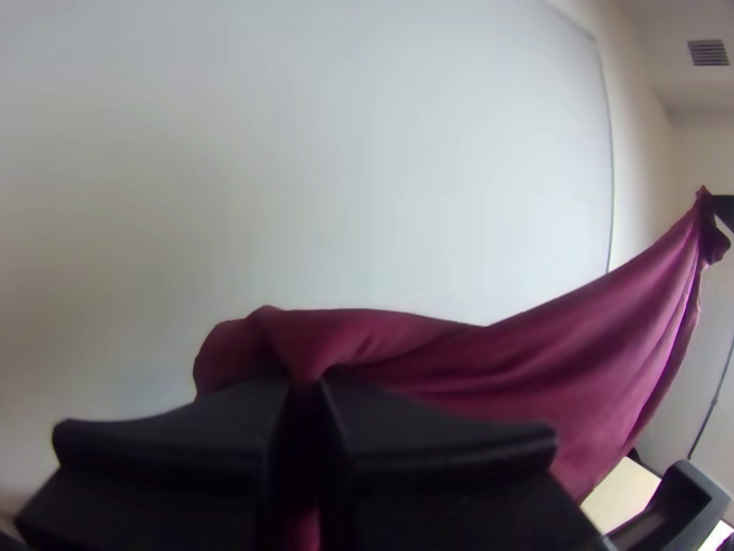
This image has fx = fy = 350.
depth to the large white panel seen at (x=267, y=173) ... 49.7 cm.
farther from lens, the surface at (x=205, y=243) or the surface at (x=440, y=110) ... The surface at (x=440, y=110).
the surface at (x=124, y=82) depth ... 35.9 cm.
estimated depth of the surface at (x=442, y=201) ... 65.7 cm.
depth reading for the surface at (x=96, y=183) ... 37.4 cm.
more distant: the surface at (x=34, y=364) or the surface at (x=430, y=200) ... The surface at (x=430, y=200).
